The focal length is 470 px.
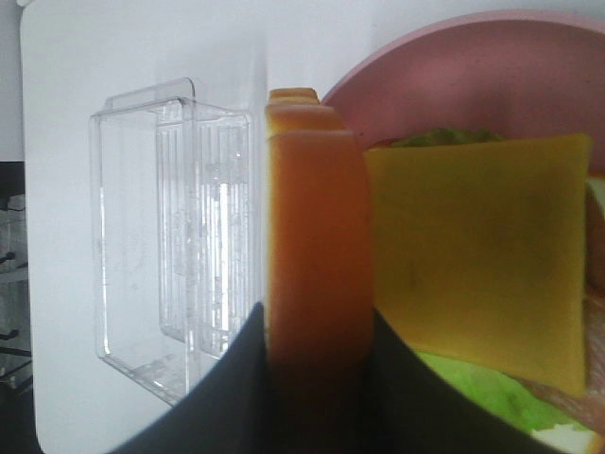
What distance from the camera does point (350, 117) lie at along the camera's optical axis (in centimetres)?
21.9

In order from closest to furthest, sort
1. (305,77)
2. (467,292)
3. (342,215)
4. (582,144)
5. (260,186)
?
(342,215) < (582,144) < (467,292) < (305,77) < (260,186)

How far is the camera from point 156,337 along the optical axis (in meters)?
0.390

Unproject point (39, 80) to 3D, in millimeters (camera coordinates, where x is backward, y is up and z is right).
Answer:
(-553, 150, -305)

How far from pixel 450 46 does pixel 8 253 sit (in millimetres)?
3336

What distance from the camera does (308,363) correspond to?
0.079 metres

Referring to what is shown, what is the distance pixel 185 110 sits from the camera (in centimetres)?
26.2

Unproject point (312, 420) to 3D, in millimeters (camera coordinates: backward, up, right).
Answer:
(-81, -36, 2)

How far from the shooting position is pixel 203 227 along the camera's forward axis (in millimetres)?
337

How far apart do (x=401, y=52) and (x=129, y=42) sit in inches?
11.25

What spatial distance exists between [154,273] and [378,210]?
0.255m

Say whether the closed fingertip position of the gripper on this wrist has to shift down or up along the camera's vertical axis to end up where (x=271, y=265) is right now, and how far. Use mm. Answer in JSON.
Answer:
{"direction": "up", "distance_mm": 22}

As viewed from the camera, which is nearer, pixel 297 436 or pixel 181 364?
pixel 297 436

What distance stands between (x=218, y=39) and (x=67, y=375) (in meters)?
0.447

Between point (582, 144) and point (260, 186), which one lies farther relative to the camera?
point (260, 186)

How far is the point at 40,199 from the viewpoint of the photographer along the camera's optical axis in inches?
23.00

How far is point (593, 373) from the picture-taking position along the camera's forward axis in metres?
0.142

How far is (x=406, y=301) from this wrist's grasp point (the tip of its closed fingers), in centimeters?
7.5

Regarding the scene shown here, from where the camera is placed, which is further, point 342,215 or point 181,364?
point 181,364

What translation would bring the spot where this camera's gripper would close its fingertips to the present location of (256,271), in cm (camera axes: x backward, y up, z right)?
(-18.0, -0.8, -3.0)

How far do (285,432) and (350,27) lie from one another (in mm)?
207

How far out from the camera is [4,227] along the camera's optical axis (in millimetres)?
2970

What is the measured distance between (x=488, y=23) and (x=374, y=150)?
63 millimetres

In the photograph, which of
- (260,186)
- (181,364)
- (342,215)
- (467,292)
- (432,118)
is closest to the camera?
(342,215)

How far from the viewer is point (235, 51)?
0.988ft

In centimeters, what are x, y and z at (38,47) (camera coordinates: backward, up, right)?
(-54.6, 18.6, -30.2)

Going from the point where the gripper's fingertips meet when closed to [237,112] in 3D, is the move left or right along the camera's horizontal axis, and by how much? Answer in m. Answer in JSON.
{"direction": "left", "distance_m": 0.042}
